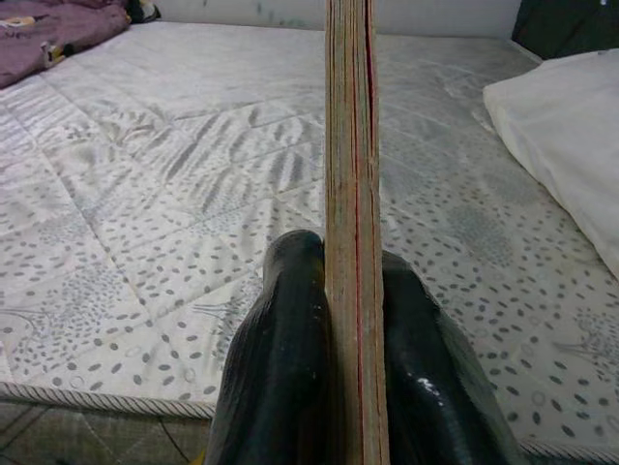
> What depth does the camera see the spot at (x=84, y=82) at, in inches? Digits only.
31.6
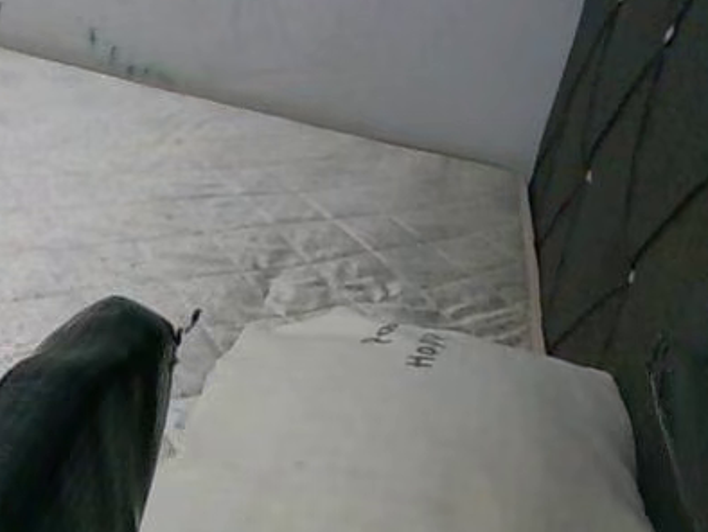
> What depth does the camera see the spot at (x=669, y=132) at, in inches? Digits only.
23.5
